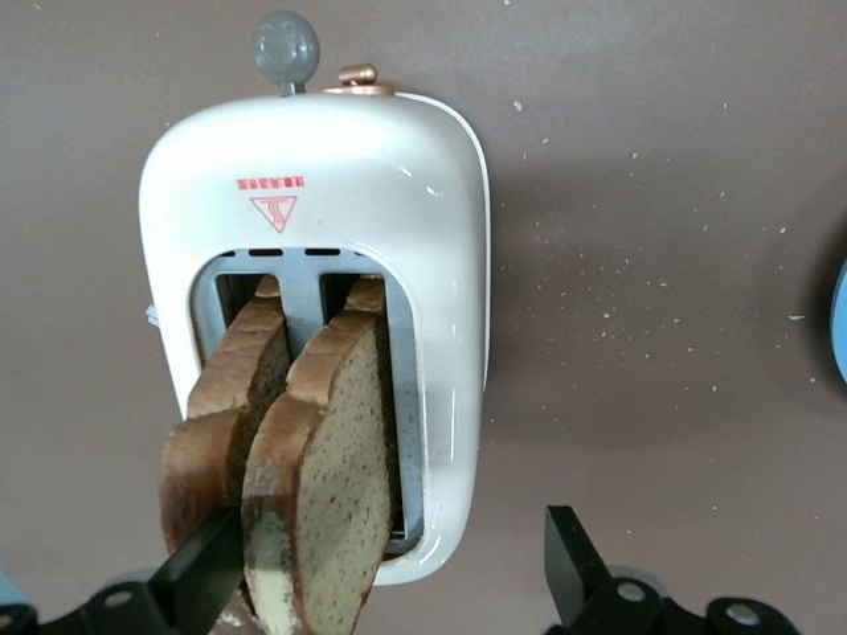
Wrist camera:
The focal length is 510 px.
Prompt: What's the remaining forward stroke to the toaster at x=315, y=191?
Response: About 18 millimeters along the axis.

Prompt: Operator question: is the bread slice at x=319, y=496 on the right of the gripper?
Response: No.

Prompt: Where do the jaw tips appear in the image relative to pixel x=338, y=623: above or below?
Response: In the image, the jaw tips are above pixel x=338, y=623.

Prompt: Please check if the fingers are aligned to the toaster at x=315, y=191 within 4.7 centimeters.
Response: No.

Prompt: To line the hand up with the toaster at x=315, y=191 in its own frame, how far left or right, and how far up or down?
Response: You'd move 28 millimeters left and 106 millimeters up.

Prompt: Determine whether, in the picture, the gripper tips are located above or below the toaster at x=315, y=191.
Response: The gripper tips appear below the toaster at x=315, y=191 in the picture.

